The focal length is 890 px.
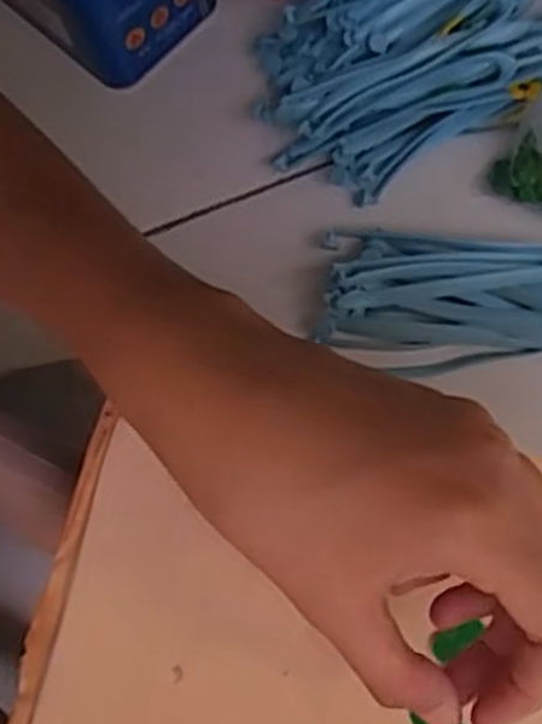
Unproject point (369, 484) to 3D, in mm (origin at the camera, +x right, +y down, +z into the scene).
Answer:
(24, 29, 210)

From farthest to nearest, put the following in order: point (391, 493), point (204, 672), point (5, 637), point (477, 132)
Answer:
point (477, 132)
point (5, 637)
point (204, 672)
point (391, 493)

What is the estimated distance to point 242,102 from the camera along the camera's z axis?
620 millimetres

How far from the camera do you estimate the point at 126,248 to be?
258mm

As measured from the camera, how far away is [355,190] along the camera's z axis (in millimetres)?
593

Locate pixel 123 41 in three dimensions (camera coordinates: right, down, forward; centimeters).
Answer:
(-9.2, -20.5, 60.1)

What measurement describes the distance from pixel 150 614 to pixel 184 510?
0.035m

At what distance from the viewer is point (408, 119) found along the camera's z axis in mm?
580

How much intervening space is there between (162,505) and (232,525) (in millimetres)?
89

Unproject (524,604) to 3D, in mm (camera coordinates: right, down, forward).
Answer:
(62, 59, 211)

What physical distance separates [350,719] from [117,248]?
0.163 m

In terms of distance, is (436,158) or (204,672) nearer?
(204,672)

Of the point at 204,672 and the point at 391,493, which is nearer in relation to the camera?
the point at 391,493

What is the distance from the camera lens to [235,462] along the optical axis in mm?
216

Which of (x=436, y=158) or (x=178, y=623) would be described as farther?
(x=436, y=158)

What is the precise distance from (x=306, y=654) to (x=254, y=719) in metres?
0.026

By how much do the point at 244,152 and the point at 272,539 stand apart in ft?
1.447

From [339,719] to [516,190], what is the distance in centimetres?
38.5

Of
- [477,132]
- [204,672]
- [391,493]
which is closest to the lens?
[391,493]

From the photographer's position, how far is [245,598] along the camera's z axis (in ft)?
0.967

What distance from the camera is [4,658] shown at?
0.512 metres

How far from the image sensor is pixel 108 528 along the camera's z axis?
306mm

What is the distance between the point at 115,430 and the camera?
0.309m
